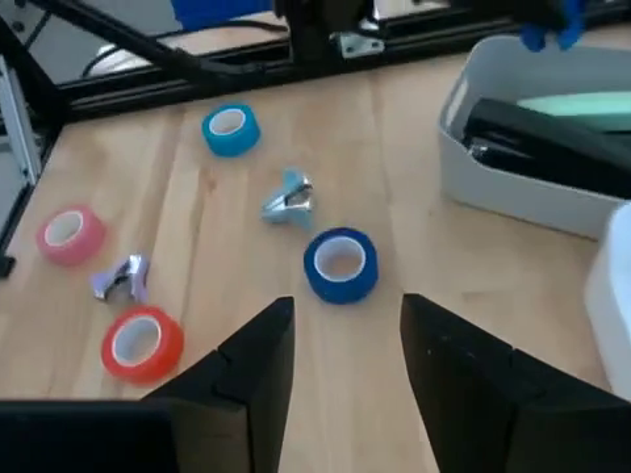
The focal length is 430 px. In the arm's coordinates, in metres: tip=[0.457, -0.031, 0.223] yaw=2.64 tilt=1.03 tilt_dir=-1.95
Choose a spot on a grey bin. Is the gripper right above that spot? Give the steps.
Grey bin: at (498, 176)
Going straight down, the gripper lands at: (387, 468)
Error right in the picture: about 0.110 m
Error up in the picture: about 0.189 m
Picture right, in the arm's axes = (cos(yaw), sin(yaw)) = (cos(2.64), sin(2.64)) = (-0.877, 0.481)
Picture up, in the arm's axes = (-sin(yaw), cos(yaw)) = (-0.481, -0.877)
Move = error right * picture right + error up * picture up = 0.110 * (-0.877, 0.481) + 0.189 * (-0.481, -0.877) = (-0.187, -0.113) m
Target = tip + move = (0.457, -0.031) + (-0.187, -0.113) = (0.270, -0.144) m
Length of the move = sqrt((-0.187)^2 + (-0.113)^2) = 0.218 m
Lined up (within 0.02 m)? 0.218 >= 0.02, so no
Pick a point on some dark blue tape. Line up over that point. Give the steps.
Dark blue tape: at (339, 264)
Going straight down, the gripper lands at: (387, 468)
Error right in the picture: about -0.021 m
Error up in the picture: about 0.151 m
Picture right, in the arm's axes = (cos(yaw), sin(yaw)) = (cos(2.64), sin(2.64)) = (-0.877, 0.481)
Picture up, in the arm's axes = (-sin(yaw), cos(yaw)) = (-0.481, -0.877)
Move = error right * picture right + error up * picture up = -0.021 * (-0.877, 0.481) + 0.151 * (-0.481, -0.877) = (-0.054, -0.143) m
Target = tip + move = (0.457, -0.031) + (-0.054, -0.143) = (0.403, -0.174) m
Length of the move = sqrt((-0.054)^2 + (-0.143)^2) = 0.153 m
Already lined up (within 0.02 m)? 0.153 >= 0.02, so no
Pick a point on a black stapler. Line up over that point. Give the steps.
Black stapler: at (559, 146)
Going straight down, the gripper lands at: (387, 468)
Error right in the picture: about 0.162 m
Error up in the picture: about 0.213 m
Picture right, in the arm's axes = (cos(yaw), sin(yaw)) = (cos(2.64), sin(2.64)) = (-0.877, 0.481)
Picture up, in the arm's axes = (-sin(yaw), cos(yaw)) = (-0.481, -0.877)
Move = error right * picture right + error up * picture up = 0.162 * (-0.877, 0.481) + 0.213 * (-0.481, -0.877) = (-0.245, -0.109) m
Target = tip + move = (0.457, -0.031) + (-0.245, -0.109) = (0.212, -0.140) m
Length of the move = sqrt((-0.245)^2 + (-0.109)^2) = 0.268 m
Already lined up (within 0.02 m)? 0.268 >= 0.02, so no
